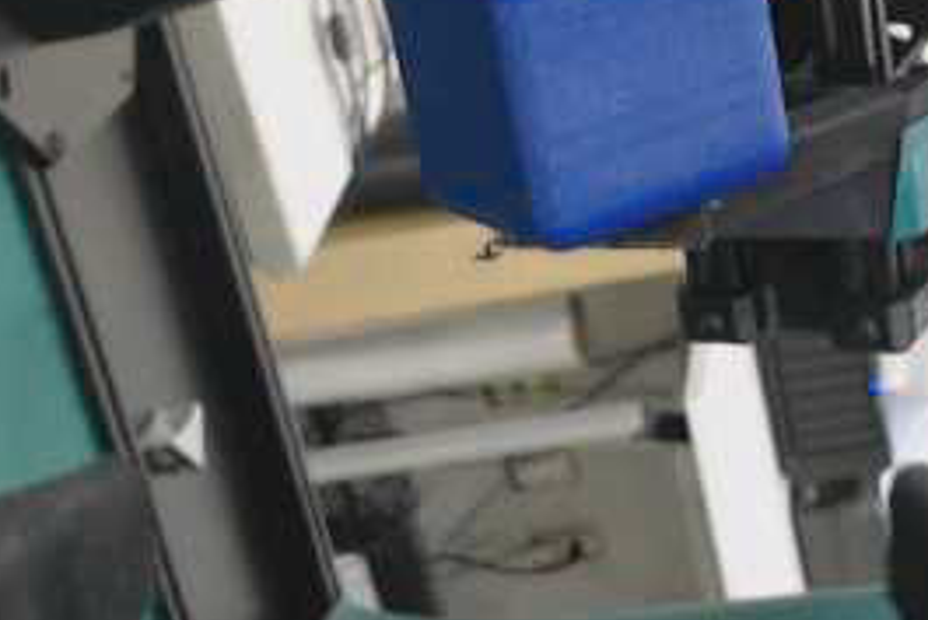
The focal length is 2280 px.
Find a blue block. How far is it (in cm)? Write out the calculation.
Location: (583, 47)
Opposite edges: (412, 106), (768, 29)
Span in pixels = sqrt((768 - 412)**2 + (106 - 29)**2) = 364 px
True span ~ 4.8 cm
Depth = focal length * true span / span in pixels = 2280 * 4.8 / 364 = 30.1 cm
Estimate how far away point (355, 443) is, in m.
1.936
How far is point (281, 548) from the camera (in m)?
0.918
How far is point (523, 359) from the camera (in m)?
1.887
